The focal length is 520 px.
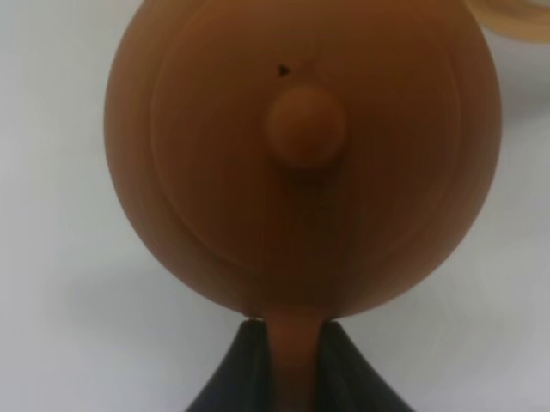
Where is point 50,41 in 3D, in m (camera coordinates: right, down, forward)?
(-0.071, -0.052, 0.167)

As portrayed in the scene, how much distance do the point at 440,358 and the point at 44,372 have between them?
0.151 m

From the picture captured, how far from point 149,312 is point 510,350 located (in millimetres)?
126

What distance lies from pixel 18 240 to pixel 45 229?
0.014m

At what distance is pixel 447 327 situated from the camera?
0.186m

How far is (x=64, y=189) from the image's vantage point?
18.2 centimetres

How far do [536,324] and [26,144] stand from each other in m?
0.181

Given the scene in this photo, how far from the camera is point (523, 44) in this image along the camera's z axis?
0.495ft

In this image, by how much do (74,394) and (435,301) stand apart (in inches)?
5.54

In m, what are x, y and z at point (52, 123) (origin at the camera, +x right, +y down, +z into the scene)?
(-0.073, -0.027, 0.175)

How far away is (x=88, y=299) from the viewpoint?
19.2 centimetres

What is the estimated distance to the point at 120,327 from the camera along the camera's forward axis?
0.628 feet

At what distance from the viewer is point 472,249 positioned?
17.4cm

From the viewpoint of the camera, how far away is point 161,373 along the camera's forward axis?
191 mm

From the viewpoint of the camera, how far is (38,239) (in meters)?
0.190

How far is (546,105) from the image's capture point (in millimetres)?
158

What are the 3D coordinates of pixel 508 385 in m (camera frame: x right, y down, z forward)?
(0.082, 0.063, 0.184)

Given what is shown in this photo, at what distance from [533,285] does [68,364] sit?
169mm
